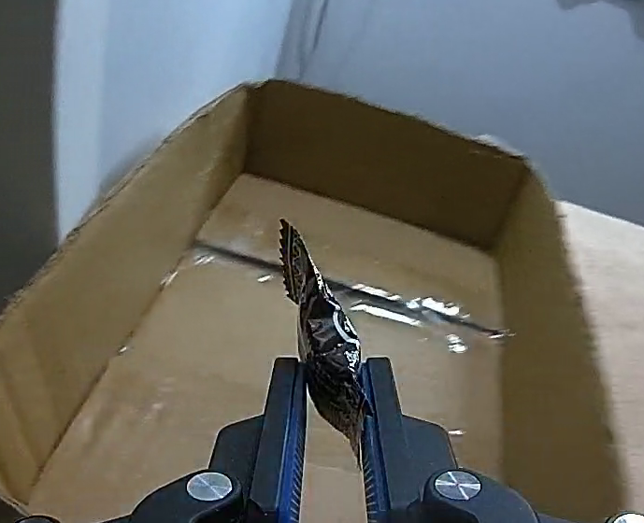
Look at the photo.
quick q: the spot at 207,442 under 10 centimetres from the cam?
No.
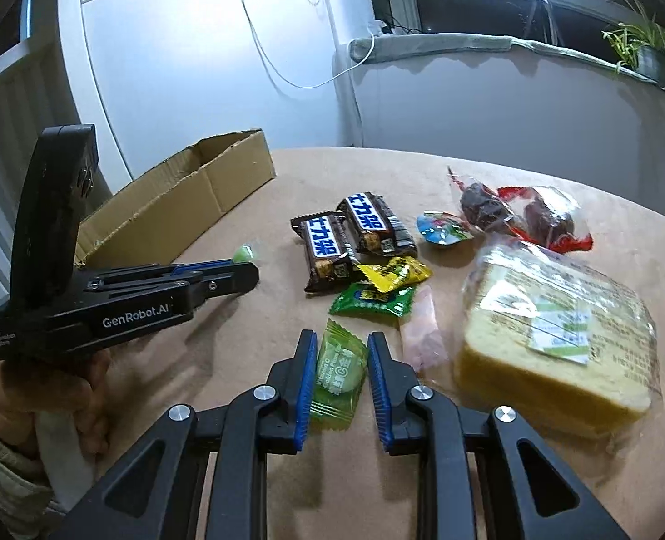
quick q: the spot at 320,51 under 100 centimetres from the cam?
Yes.
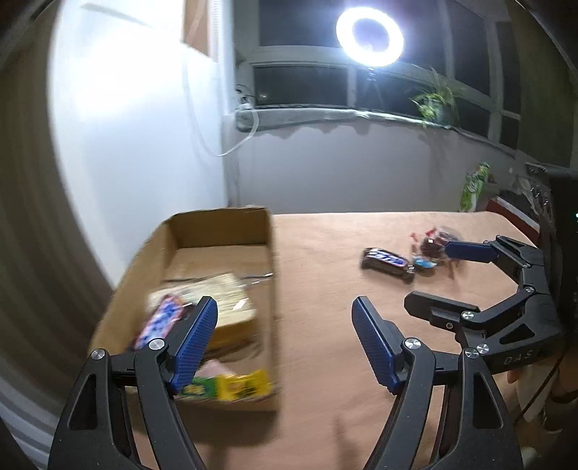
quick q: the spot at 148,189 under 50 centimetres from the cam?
Yes.
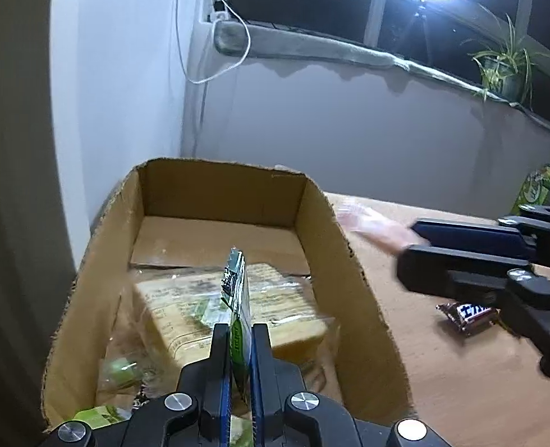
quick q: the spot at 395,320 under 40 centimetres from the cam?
Yes.
